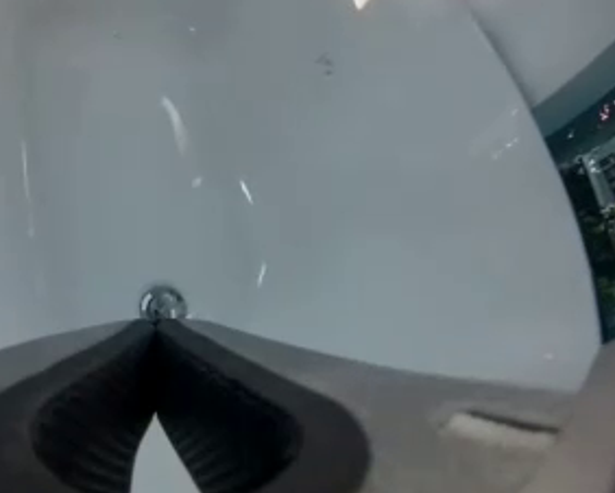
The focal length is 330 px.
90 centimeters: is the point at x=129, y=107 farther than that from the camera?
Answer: No.
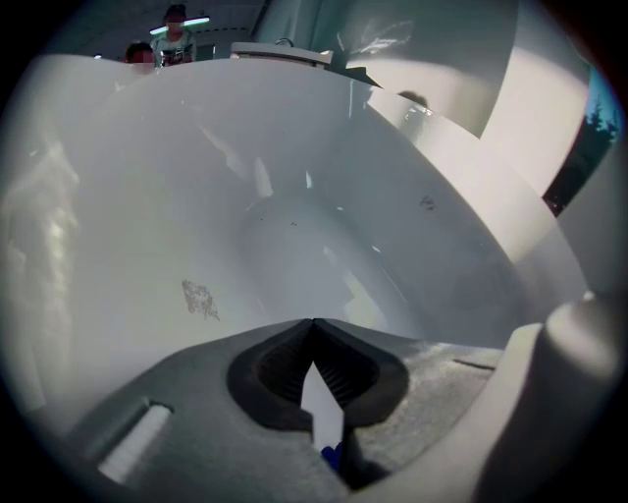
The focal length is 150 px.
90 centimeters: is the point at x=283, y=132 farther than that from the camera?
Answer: No.
